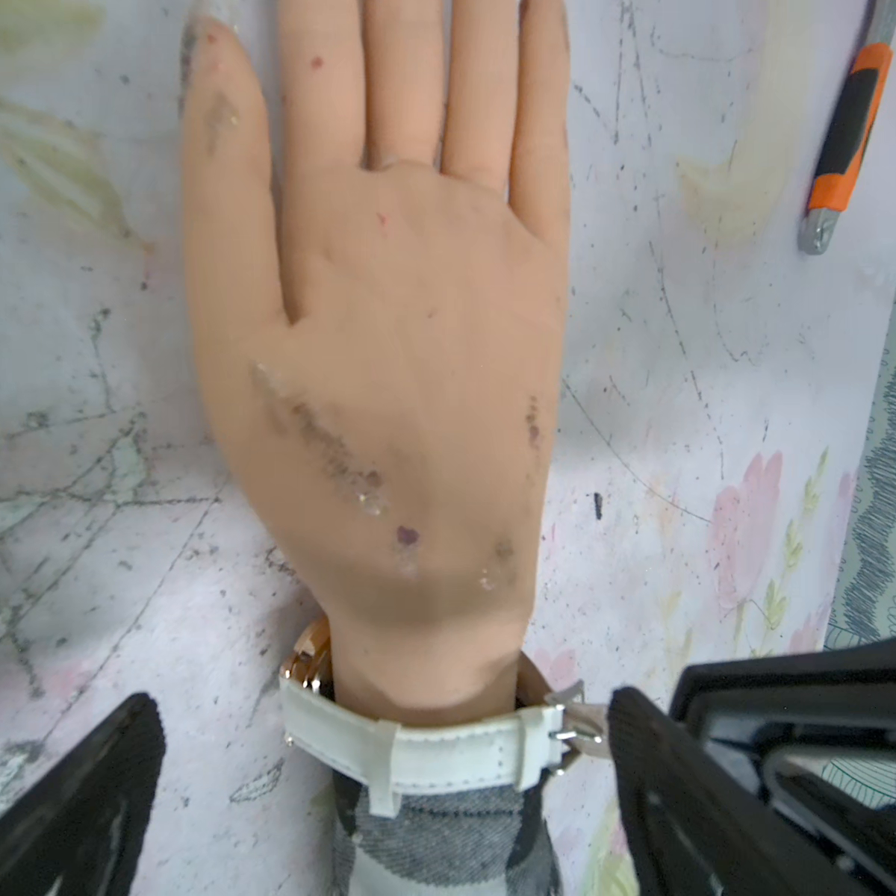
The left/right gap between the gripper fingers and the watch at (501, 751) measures 3 cm to the right.
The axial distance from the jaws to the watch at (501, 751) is 1 cm.
